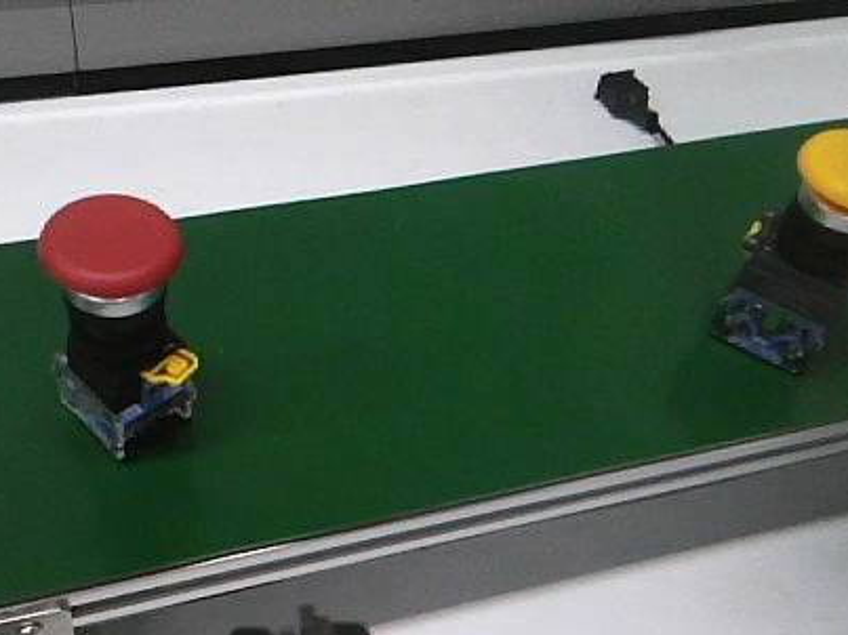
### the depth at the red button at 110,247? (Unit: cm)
27 cm

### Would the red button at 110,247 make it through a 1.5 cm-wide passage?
No

